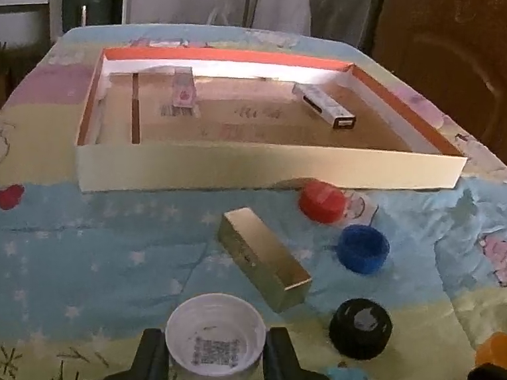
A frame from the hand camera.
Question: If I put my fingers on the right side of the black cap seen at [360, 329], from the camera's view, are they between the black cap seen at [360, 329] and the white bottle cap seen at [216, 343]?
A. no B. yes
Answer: A.

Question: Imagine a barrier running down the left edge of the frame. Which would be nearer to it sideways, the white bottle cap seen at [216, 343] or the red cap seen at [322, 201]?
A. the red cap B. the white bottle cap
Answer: B.

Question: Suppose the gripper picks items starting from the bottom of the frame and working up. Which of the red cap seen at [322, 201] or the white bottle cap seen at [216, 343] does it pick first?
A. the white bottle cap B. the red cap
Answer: A.

